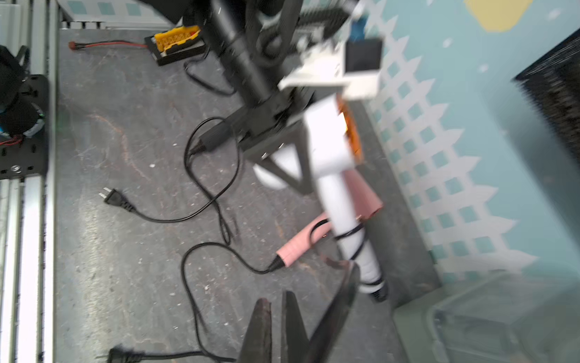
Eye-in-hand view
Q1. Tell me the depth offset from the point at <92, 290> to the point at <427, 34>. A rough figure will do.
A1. About 20 cm

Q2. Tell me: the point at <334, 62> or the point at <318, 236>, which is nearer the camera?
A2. The point at <334, 62>

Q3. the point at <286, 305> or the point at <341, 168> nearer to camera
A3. The point at <286, 305>

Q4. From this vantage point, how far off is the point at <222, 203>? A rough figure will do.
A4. About 45 cm

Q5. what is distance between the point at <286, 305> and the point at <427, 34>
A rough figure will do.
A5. About 64 cm

